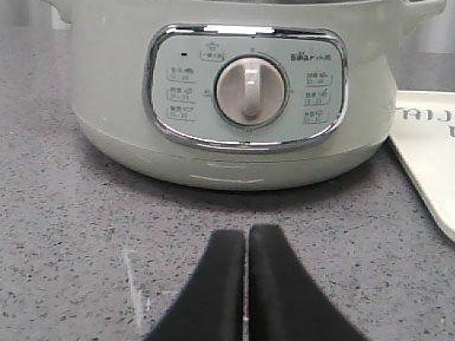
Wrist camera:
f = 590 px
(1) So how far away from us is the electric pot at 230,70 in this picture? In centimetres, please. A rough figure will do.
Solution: The electric pot at 230,70 sits about 32 centimeters away.
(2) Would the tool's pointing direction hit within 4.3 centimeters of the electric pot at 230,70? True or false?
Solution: True.
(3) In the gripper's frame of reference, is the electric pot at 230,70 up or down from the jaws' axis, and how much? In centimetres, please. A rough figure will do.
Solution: You'd move 2 centimeters down.
